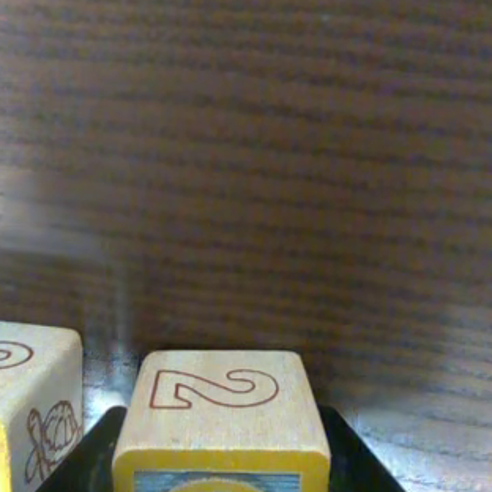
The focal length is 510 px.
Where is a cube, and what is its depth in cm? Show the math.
Pixel: (223, 447)
Edge pixels: (117, 445), (327, 445)
Size in pixels = 327 − 117 = 210 px
Real size ≈ 2.9 cm
Depth = focal length × real size / size in pixels = 510 × 2.9 / 210 = 7.0 cm
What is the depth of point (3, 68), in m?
0.087
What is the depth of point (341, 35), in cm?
8.0
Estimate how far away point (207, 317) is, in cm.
9.6
